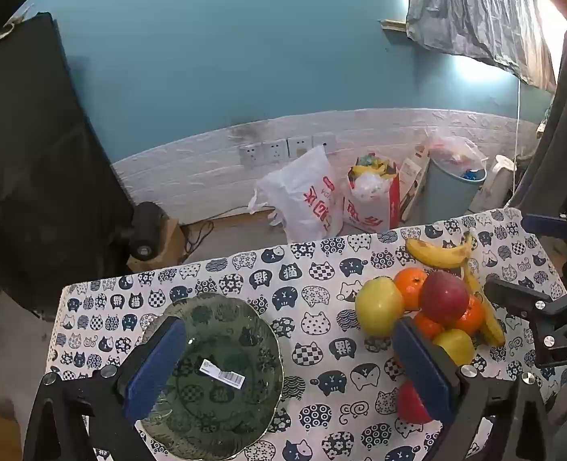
How far away does the spot at column 297, row 53 sit from the point where this was shot? No need to be exact. 60 centimetres
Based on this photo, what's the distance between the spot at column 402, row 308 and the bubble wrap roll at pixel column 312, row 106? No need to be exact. I can't answer that: there isn't a bubble wrap roll in the photo.
Point to a cat-print tablecloth, then give the depth in cm. column 322, row 362, 29 centimetres
